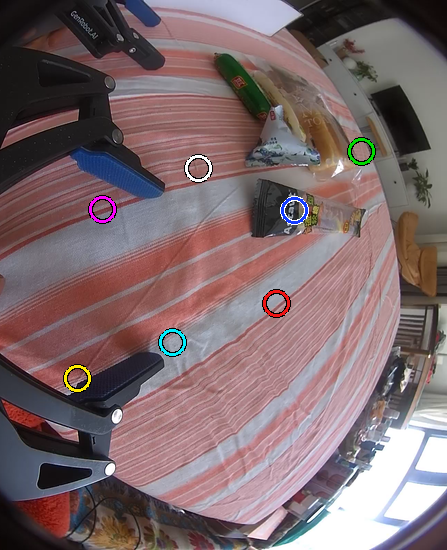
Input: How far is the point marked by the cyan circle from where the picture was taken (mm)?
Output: 120 mm.
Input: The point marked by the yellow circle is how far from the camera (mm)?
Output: 88 mm.
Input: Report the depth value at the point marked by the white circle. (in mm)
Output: 132 mm.
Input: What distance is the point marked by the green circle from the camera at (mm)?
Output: 347 mm.
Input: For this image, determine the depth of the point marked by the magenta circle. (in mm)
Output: 101 mm.
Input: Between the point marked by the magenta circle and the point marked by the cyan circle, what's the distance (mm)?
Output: 87 mm.
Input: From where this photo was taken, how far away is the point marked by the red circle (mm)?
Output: 167 mm.
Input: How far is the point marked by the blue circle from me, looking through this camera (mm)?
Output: 161 mm.
